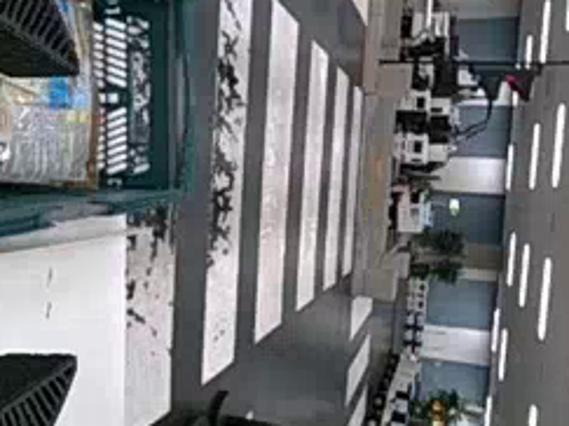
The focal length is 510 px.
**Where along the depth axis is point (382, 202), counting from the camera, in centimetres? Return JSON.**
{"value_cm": 718.6}

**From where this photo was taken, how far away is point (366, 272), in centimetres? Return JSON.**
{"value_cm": 669.2}

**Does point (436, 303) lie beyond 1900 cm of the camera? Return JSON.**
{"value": false}

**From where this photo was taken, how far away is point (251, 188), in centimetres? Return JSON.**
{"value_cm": 309.1}

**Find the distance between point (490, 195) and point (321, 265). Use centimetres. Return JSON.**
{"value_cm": 1031.9}

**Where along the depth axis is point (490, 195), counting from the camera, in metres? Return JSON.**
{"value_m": 13.827}

